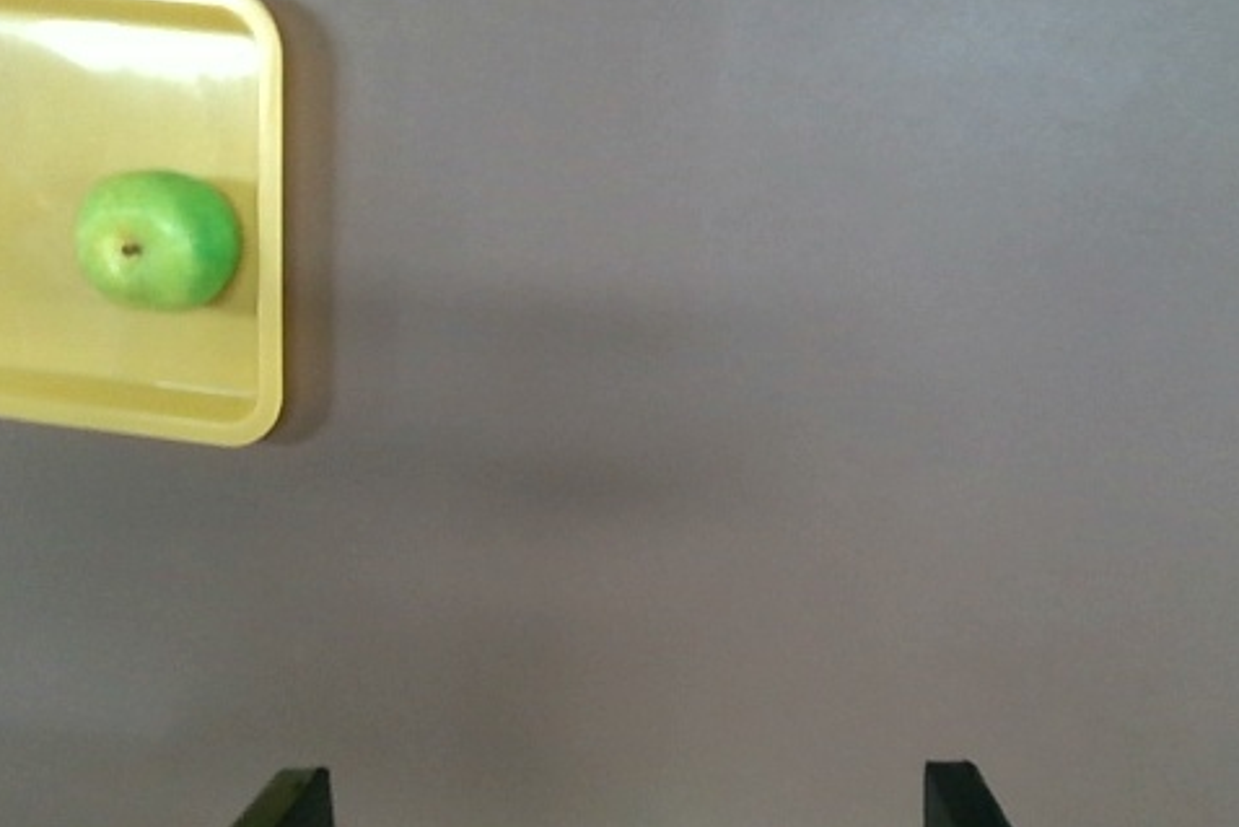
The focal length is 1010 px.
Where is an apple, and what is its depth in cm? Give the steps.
Location: (156, 234)
Opposite edges: (158, 172), (158, 307)
Apparent size = 307 - 172 = 135 px
Actual size ~ 7.2 cm
Distance = focal length * actual size / apparent size = 1010 * 7.2 / 135 = 53.9 cm
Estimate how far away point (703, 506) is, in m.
0.610
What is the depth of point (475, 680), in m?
0.659
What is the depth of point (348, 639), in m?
0.661
